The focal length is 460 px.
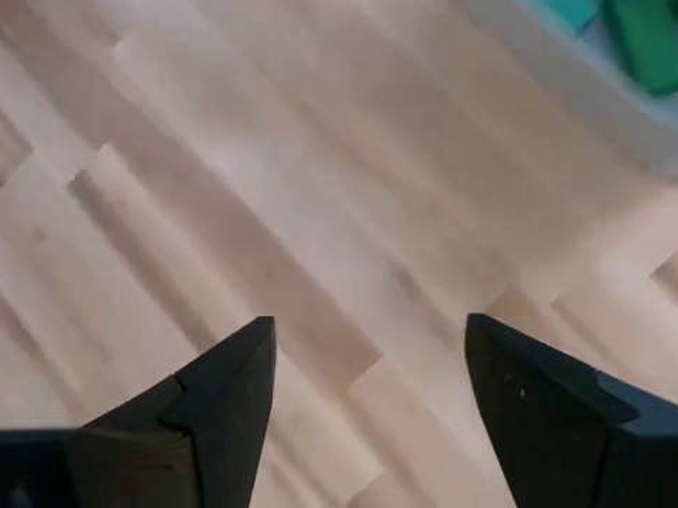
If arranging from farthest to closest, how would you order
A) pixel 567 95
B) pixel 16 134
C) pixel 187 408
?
pixel 16 134 → pixel 567 95 → pixel 187 408

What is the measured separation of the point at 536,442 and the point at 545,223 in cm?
20.2

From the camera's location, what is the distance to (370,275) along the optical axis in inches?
10.70

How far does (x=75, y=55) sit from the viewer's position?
318mm

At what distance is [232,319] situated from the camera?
28.6 cm

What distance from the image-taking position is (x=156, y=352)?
0.967ft

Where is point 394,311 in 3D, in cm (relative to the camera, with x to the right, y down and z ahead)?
(3.2, 3.3, 26.8)

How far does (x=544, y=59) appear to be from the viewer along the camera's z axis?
25.9 centimetres

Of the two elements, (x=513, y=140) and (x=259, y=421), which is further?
(x=513, y=140)

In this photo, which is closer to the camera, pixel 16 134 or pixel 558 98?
pixel 558 98

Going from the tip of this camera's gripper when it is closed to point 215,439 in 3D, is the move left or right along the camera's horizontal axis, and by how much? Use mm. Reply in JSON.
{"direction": "left", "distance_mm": 27}

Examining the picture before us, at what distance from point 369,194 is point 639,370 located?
0.175 metres

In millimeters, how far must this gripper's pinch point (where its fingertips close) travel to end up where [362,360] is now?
167

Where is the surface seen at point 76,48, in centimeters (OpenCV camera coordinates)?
(-18.5, -14.5, 31.8)

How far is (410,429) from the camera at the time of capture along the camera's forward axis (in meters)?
0.263

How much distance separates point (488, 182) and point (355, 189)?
7.6 centimetres

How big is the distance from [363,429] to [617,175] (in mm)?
201

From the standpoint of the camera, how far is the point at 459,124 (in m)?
0.267

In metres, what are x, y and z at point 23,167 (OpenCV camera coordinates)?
(-0.225, -0.062, 0.322)

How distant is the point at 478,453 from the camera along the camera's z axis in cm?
25.6

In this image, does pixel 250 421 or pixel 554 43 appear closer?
pixel 250 421

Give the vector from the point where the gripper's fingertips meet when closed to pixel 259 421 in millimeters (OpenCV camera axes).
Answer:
(-25, 14, -19)

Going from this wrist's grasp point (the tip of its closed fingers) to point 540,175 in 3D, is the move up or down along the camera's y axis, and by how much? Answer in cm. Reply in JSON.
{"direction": "up", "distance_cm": 6.3}

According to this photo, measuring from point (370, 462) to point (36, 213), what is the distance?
0.920 ft

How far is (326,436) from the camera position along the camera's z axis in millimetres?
272

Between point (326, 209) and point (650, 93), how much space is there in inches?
7.22

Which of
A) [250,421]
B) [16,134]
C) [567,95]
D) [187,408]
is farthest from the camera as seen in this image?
[16,134]
